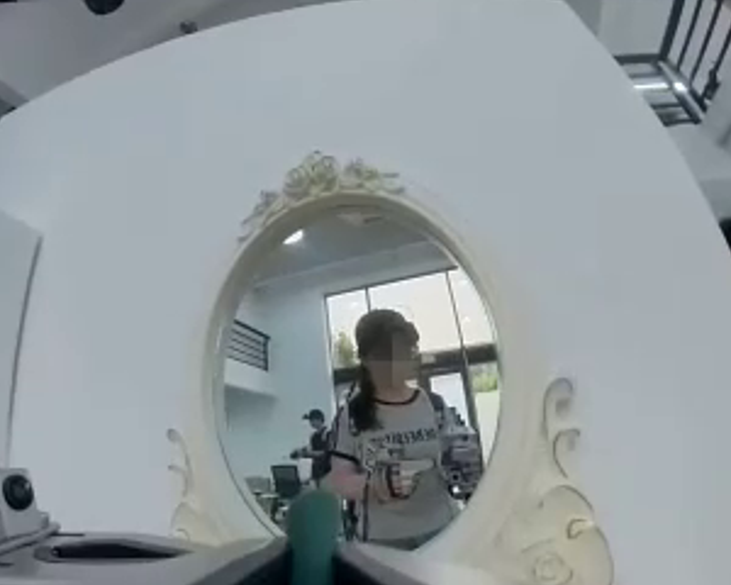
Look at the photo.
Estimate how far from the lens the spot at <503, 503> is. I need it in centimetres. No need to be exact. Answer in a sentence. The spot at <503, 503> appears at a camera distance of 37 cm.
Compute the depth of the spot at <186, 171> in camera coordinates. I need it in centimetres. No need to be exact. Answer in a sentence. The spot at <186, 171> lies at roughly 81 cm from the camera.
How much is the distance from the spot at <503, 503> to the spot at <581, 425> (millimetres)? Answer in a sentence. The segment joining the spot at <503, 503> and the spot at <581, 425> has a length of 127 mm.
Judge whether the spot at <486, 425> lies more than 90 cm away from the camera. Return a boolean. False
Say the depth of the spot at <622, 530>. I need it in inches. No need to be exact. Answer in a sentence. The spot at <622, 530> has a depth from the camera of 14 in.
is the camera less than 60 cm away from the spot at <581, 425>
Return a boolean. True
